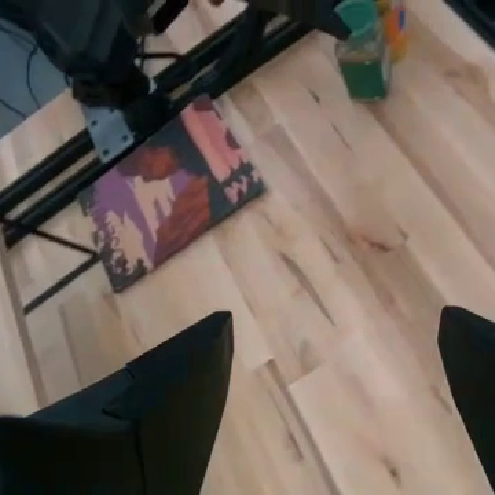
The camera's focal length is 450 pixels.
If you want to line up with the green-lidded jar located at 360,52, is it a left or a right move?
right
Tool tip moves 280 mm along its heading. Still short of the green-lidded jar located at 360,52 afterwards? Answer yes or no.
Yes.
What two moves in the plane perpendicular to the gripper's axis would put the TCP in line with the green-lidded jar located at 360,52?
44 mm to the right / 89 mm up.
